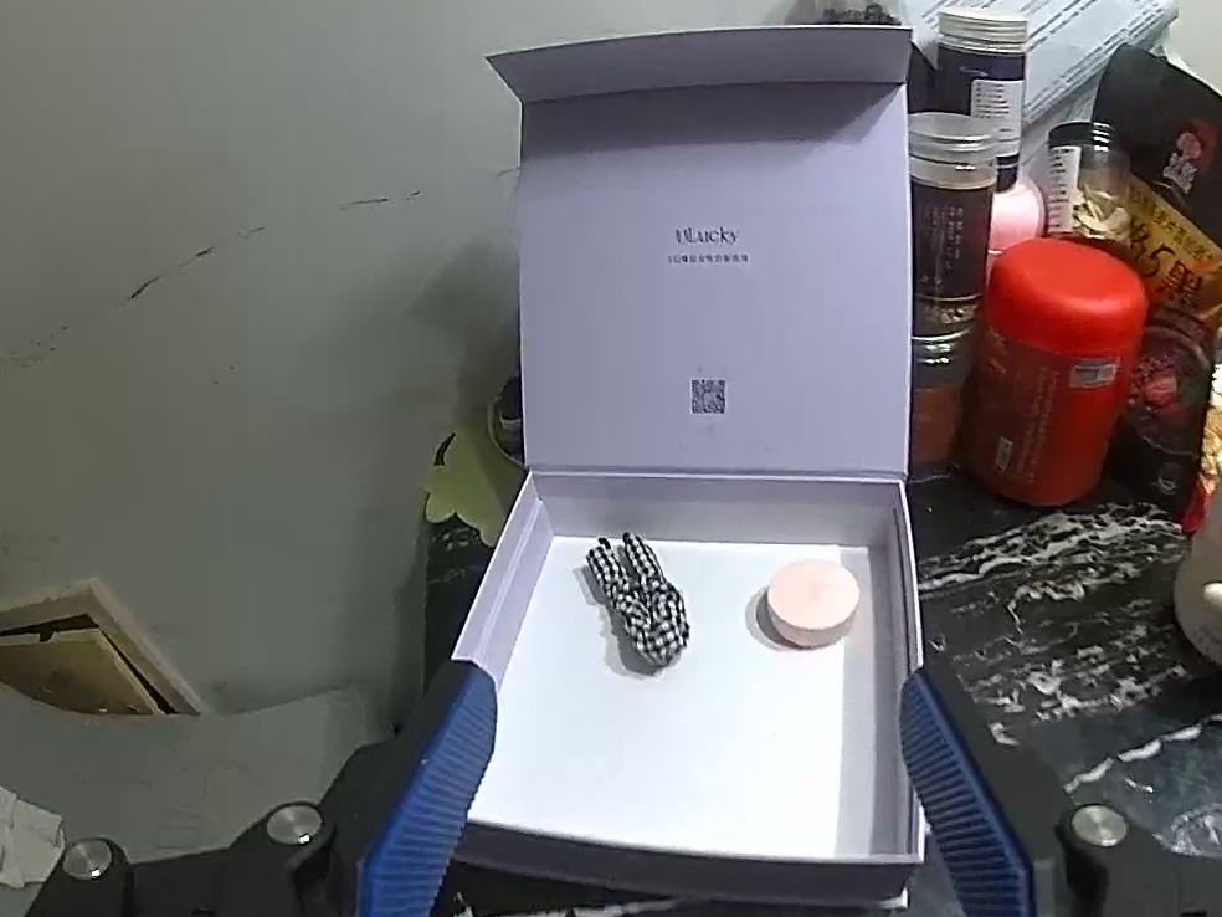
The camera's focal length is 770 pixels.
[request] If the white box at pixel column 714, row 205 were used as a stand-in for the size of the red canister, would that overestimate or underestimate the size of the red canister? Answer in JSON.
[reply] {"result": "overestimate"}
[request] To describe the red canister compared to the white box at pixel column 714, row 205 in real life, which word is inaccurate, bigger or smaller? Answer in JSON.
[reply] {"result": "bigger"}
